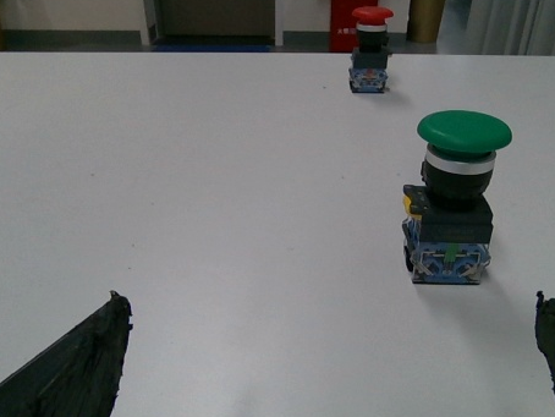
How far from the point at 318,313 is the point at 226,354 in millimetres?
47

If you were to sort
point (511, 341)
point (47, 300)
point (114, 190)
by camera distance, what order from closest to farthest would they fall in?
point (511, 341) → point (47, 300) → point (114, 190)

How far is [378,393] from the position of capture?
19.0 centimetres

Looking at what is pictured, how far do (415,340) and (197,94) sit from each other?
35.0 cm

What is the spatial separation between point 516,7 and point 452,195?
1.546 metres

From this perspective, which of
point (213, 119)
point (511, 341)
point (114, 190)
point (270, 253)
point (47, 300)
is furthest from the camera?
point (213, 119)

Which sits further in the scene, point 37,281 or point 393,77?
point 393,77

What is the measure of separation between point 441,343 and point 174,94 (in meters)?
0.367

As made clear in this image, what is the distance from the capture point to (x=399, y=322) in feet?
0.724

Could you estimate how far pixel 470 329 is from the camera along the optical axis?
0.711ft

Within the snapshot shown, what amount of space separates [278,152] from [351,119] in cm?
8.9

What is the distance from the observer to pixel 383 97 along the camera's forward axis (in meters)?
0.469

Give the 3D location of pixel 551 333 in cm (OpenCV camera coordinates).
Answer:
(5.4, 2.4, 9.4)

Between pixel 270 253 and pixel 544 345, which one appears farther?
pixel 270 253

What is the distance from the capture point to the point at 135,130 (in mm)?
411

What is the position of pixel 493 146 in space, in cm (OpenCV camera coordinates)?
(8.8, -2.6, 19.6)

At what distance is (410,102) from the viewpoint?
18.08 inches

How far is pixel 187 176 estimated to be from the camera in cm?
34.1

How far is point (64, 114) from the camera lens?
44.3cm

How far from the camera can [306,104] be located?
0.456 meters

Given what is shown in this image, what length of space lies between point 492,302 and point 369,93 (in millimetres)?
295

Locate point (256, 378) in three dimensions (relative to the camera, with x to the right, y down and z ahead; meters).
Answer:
(-0.009, 0.068, 0.196)

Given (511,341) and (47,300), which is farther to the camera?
(47,300)
